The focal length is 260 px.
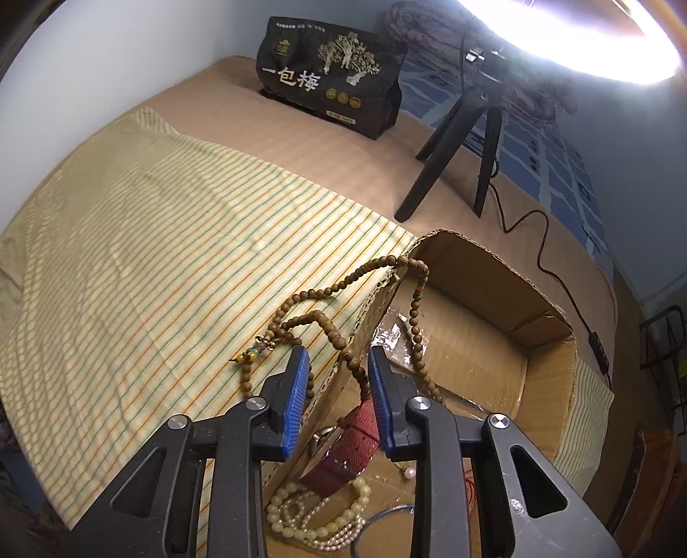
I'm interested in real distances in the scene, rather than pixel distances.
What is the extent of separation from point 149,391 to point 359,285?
0.189 m

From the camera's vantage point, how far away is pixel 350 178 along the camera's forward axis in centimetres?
27.7

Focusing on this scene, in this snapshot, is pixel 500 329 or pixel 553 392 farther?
pixel 500 329

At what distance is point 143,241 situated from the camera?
20.1cm

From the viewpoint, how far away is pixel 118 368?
149 mm

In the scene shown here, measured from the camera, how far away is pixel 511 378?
7.50 inches

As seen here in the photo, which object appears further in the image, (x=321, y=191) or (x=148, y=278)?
(x=321, y=191)

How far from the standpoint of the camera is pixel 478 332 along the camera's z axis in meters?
0.207

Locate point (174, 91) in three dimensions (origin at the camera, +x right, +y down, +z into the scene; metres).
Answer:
(-0.322, -0.382, 0.338)

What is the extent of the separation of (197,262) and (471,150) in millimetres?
475

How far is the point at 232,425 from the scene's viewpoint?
0.065 metres

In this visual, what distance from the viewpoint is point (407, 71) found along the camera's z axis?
1.902ft

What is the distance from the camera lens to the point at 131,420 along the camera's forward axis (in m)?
0.135

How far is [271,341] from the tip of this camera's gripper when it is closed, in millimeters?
67

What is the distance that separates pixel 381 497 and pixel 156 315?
8.62 inches

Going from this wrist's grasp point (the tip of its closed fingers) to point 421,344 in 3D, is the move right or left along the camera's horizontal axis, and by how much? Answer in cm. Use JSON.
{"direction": "right", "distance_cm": 6.0}

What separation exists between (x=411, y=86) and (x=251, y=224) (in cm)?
57.4

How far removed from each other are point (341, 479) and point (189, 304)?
0.164 m

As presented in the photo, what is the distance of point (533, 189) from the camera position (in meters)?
0.387

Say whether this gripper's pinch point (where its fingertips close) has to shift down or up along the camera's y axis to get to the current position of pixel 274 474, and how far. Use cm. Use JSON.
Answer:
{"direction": "down", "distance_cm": 5.3}

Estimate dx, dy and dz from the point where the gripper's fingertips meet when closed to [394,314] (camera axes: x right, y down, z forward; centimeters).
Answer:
(4.2, -1.4, 7.2)

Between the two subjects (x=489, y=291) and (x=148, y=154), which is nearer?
(x=489, y=291)

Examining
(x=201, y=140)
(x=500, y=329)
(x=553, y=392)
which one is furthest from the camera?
(x=201, y=140)

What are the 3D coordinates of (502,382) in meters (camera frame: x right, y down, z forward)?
(0.143, 0.085, 0.188)

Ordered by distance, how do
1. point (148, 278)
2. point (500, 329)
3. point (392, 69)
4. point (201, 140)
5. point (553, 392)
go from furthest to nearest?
1. point (201, 140)
2. point (392, 69)
3. point (500, 329)
4. point (148, 278)
5. point (553, 392)

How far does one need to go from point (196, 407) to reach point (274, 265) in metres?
0.128

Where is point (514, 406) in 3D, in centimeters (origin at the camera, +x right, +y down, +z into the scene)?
(15.7, 10.7, 17.9)
